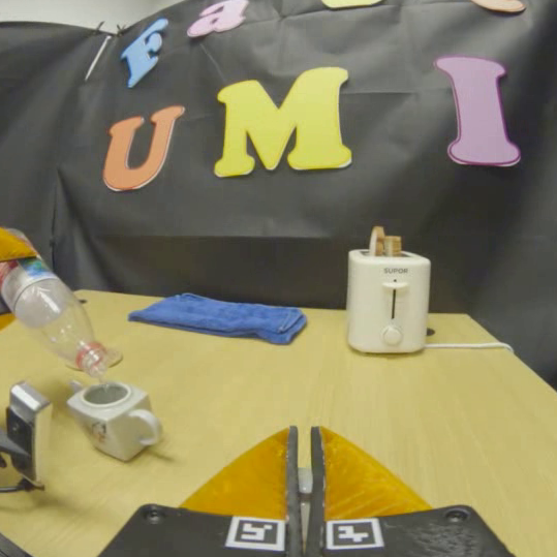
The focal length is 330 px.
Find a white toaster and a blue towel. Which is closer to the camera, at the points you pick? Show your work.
White toaster: at (385, 278), depth ≈ 45.9 cm
Blue towel: at (188, 311), depth ≈ 64.6 cm
Compare the depths: 45.9 < 64.6
Answer: white toaster
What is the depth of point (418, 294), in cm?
45.8
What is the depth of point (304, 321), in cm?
64.1
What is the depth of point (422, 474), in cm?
21.0
